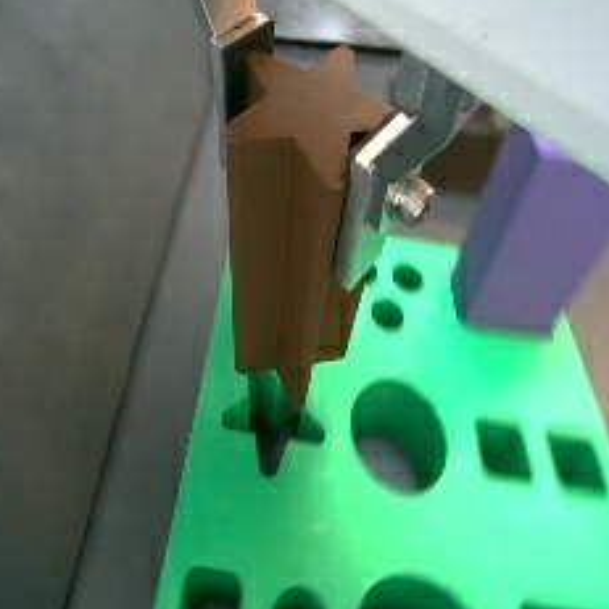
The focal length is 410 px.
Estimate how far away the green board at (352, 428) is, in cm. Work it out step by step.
Physical size: about 23.2 cm
Edges: (193, 428), (605, 428)
Size in pixels = 605 - 193 = 412 px
Distance = focal length * physical size / size in pixels = 410 * 23.2 / 412 = 23.1 cm
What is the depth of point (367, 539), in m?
0.198
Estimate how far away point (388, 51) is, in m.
0.570
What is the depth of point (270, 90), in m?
0.130
